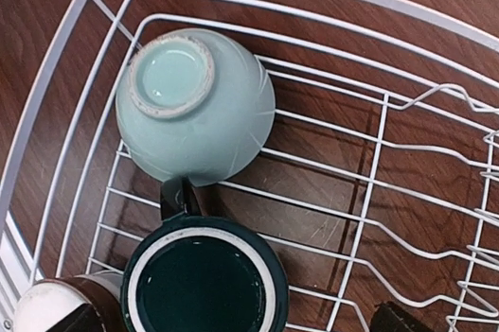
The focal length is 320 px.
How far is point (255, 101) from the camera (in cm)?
20.4
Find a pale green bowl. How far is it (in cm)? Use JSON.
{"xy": [196, 101], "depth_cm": 17.1}
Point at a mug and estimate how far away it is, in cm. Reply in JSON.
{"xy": [204, 298], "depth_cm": 13.8}
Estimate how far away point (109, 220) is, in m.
0.255
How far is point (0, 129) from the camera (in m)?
0.281
